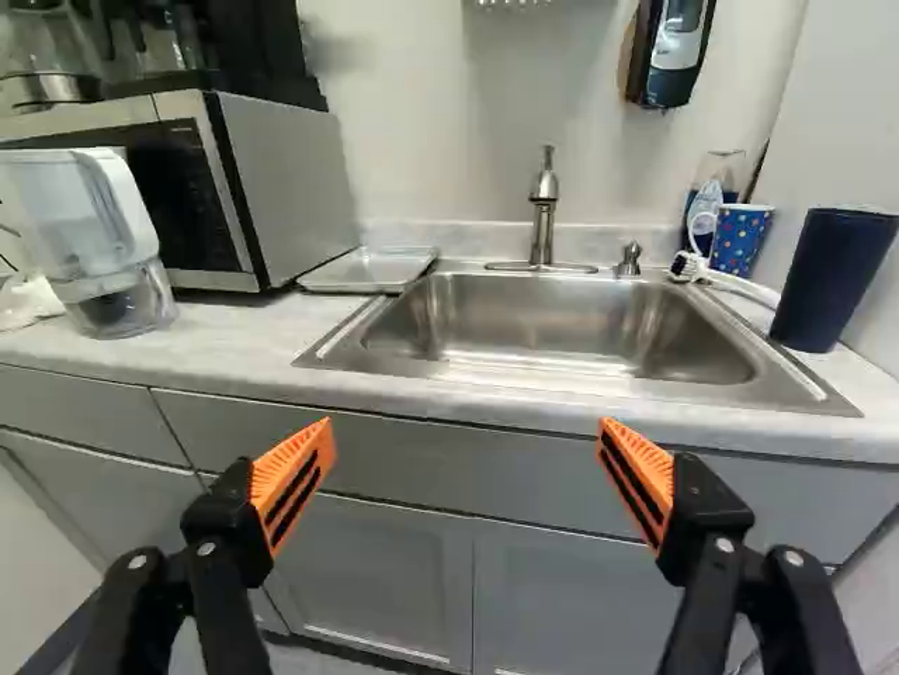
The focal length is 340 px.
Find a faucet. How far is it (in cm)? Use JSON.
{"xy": [544, 211], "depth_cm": 71.7}
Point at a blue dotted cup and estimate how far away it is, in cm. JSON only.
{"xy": [740, 239], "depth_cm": 61.9}
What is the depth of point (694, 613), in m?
0.087
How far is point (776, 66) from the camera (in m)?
0.614
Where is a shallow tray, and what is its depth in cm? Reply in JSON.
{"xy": [368, 269], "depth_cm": 76.9}
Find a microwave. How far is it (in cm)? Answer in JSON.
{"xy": [268, 184], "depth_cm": 57.0}
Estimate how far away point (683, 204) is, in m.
0.764
